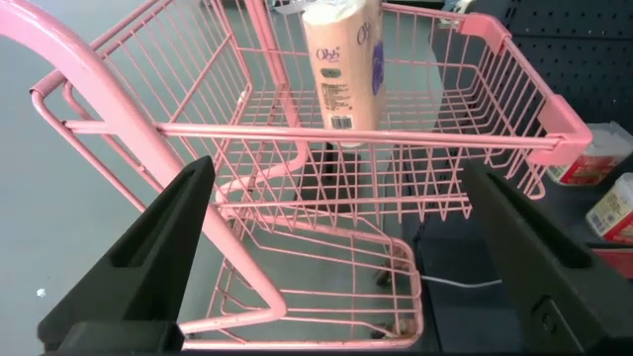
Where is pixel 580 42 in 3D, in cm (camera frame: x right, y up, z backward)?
(43.8, 23.2, -53.7)

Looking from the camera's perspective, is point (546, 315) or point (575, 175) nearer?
point (546, 315)

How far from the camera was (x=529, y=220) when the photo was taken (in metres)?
0.100

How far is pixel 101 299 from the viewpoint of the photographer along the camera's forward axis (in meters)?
0.070

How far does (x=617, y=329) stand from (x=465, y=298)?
2.740 ft

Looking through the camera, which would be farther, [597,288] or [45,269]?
[45,269]

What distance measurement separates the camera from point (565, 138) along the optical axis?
0.926 feet

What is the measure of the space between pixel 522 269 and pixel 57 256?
4.328ft

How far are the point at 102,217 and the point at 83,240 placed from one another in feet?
0.321

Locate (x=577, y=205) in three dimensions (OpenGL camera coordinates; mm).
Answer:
(405, -35, -502)

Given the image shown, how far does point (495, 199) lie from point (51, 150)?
1.692 metres

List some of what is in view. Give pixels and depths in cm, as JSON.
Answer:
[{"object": "pink cart", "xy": [345, 134], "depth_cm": 26.6}, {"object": "toilet-roll pack", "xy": [341, 69], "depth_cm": 38.7}]

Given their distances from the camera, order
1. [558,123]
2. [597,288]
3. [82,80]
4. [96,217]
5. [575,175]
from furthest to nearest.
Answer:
[96,217], [575,175], [558,123], [82,80], [597,288]

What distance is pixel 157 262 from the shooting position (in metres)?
0.083

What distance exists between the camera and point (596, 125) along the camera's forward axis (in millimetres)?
511

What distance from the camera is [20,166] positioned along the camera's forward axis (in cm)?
128.3

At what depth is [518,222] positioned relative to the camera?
9.3cm

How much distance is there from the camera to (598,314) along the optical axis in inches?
2.68
